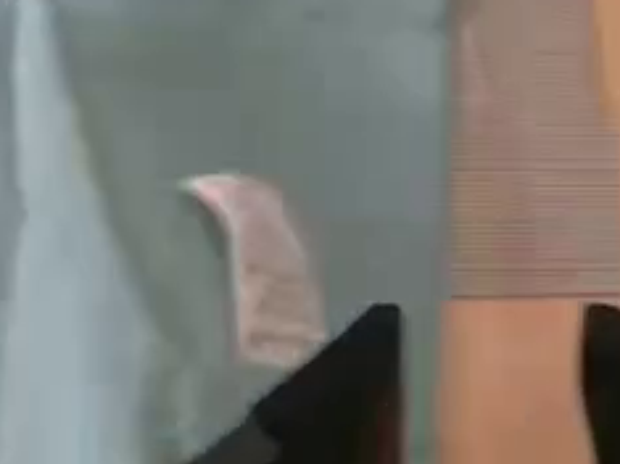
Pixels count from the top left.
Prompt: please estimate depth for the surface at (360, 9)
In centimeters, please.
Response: 21.2 centimeters.

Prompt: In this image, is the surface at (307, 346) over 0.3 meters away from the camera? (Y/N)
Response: N

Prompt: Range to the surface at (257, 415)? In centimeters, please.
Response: The surface at (257, 415) sits about 7.6 centimeters away.

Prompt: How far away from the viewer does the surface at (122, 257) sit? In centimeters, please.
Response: Estimated at 19.2 centimeters.

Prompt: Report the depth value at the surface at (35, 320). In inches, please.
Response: The depth is 7.3 inches.

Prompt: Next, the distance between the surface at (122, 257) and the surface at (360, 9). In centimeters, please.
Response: Straight line: 8.3 centimeters.

